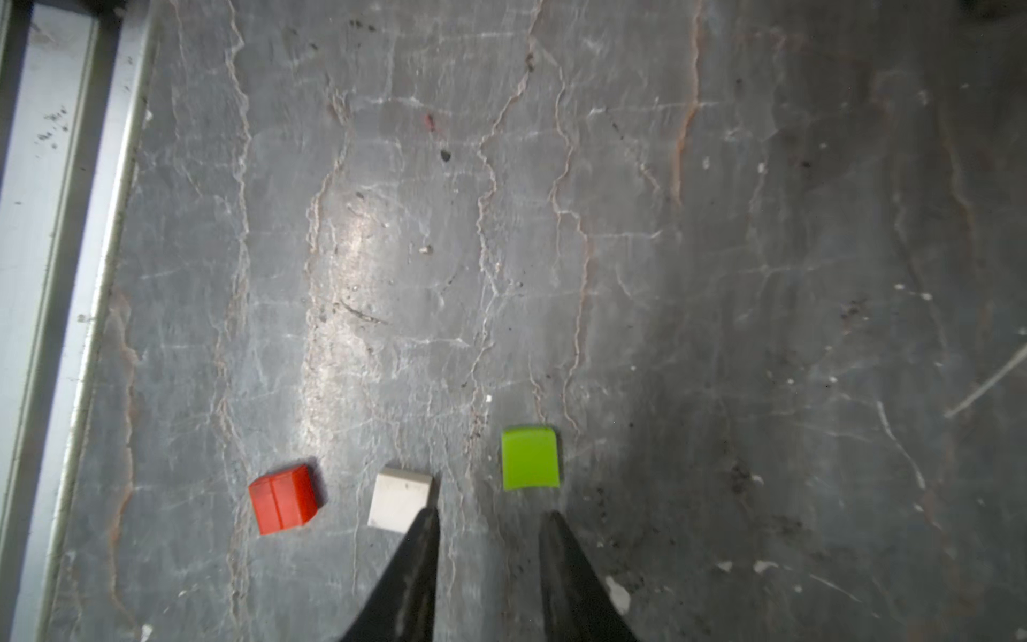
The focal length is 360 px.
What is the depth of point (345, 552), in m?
0.125
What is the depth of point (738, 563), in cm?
12.5
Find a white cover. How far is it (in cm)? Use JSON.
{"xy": [400, 497], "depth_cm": 11.8}
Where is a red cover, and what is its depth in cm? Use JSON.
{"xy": [282, 499], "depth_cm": 11.7}
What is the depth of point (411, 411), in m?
0.124
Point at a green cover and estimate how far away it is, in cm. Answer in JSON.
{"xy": [530, 457], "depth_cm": 11.8}
